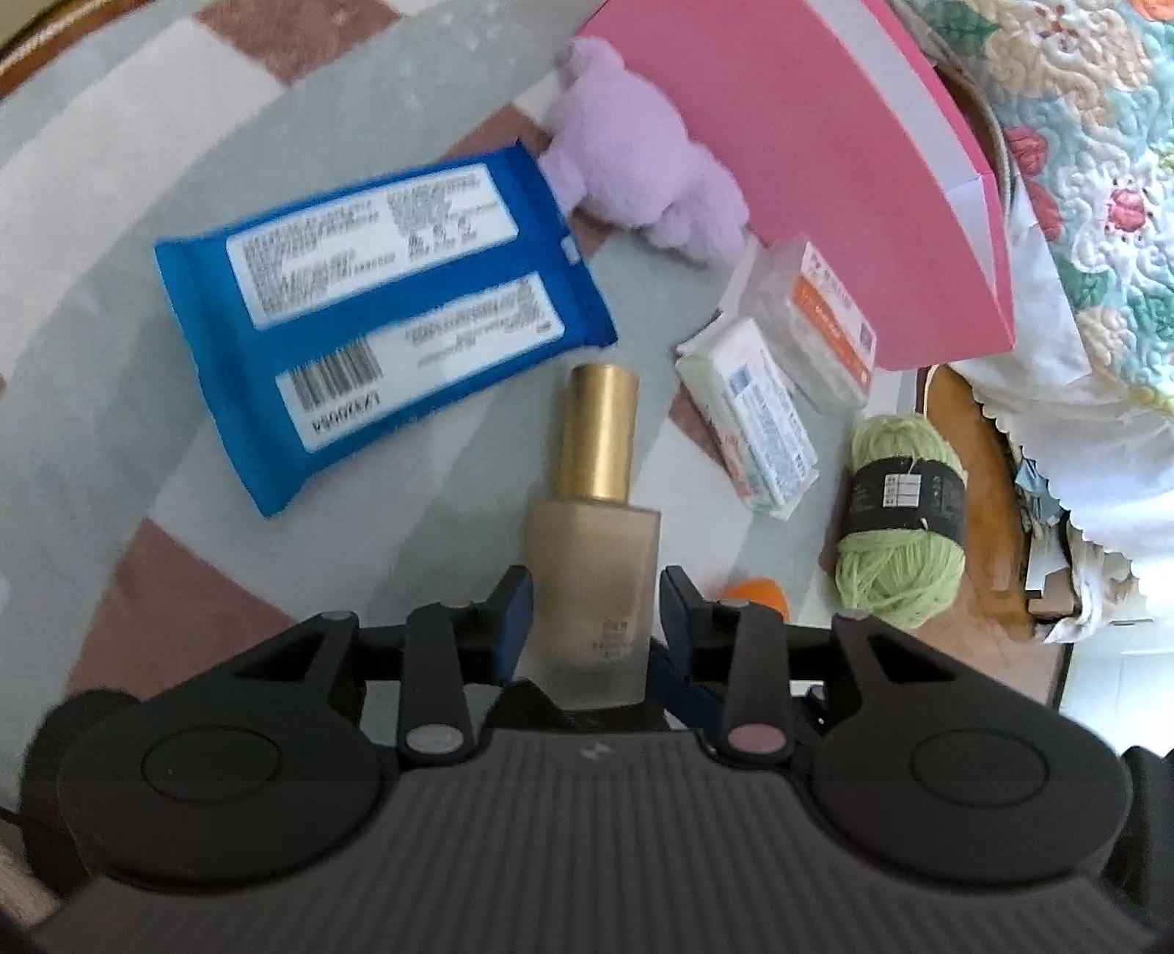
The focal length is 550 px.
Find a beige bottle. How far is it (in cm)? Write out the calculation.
Pixel: (593, 548)
Opposite edges: (581, 708), (603, 365)
Apparent size = √((603 - 581)² + (708 - 365)²) = 344 px
True size ≈ 10.4 cm
Distance = focal length × true size / apparent size = 550 × 10.4 / 344 = 16.6 cm
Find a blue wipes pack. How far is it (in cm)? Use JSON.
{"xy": [340, 316], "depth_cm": 13.8}
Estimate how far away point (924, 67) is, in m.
0.261
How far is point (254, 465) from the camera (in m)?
0.120
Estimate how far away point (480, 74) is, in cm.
18.4
